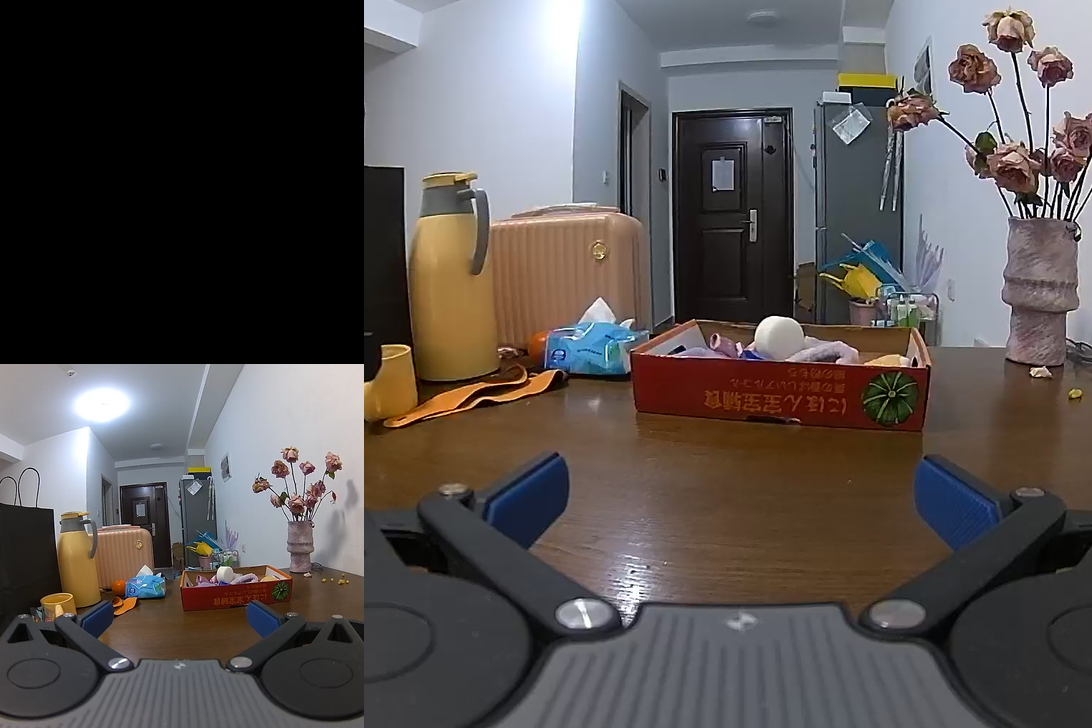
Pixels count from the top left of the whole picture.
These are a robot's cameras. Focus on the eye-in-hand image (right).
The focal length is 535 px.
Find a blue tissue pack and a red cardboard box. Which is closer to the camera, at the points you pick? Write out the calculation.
Blue tissue pack: at (591, 352), depth ~ 74.1 cm
Red cardboard box: at (778, 398), depth ~ 56.4 cm
Depths: 56.4 < 74.1
Closer: red cardboard box
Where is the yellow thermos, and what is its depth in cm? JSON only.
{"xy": [449, 281], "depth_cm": 69.1}
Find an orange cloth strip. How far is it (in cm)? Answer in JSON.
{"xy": [477, 395], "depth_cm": 64.4}
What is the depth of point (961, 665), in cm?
4.5
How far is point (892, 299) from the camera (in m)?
2.34
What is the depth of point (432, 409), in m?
0.58
